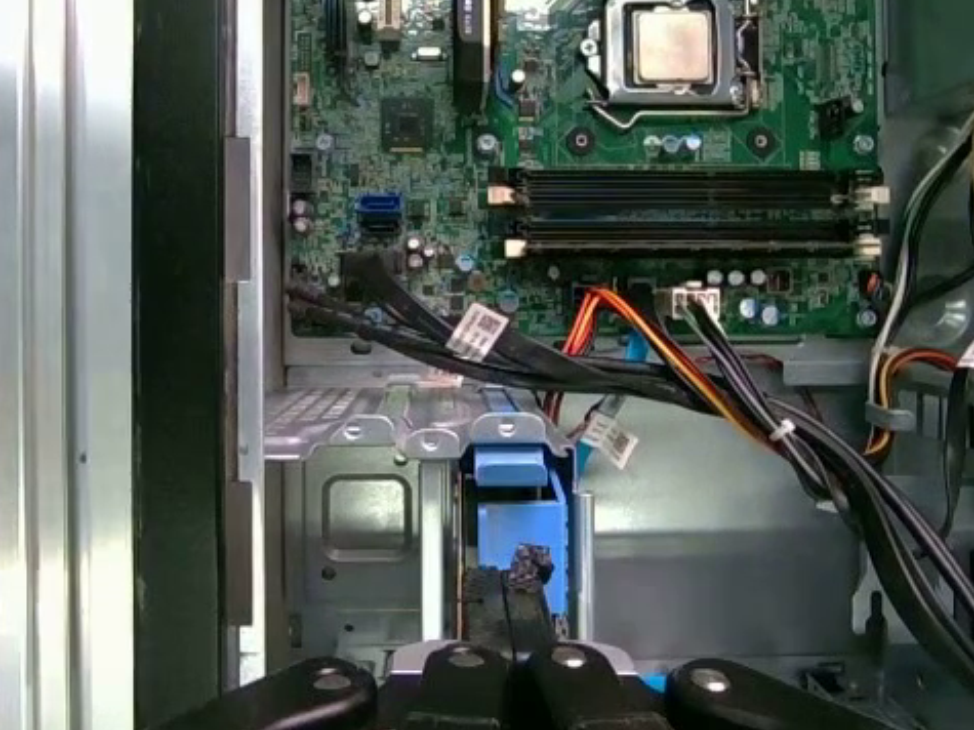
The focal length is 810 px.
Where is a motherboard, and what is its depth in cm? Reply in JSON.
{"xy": [583, 23], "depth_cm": 33.4}
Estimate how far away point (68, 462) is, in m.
0.34
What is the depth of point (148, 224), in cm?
17.2
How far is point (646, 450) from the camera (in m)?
0.35
